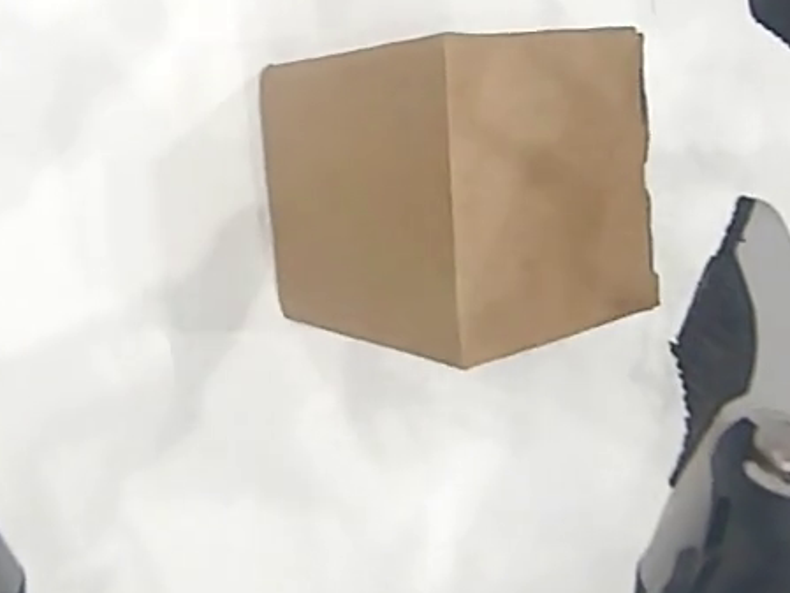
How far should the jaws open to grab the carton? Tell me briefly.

To fit around the carton, the fingers should spread 10.9 cm.

